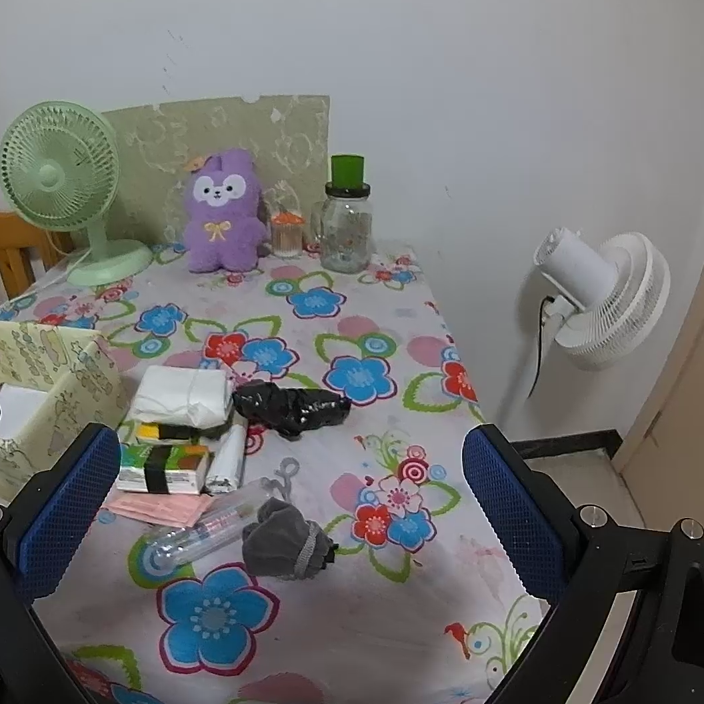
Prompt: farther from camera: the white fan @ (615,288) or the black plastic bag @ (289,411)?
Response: The white fan.

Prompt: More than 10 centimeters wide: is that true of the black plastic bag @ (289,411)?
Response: No.

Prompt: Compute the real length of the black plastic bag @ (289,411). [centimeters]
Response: ~10.4 centimeters.

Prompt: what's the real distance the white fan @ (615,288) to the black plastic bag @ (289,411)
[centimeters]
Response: ~63.0 centimeters.

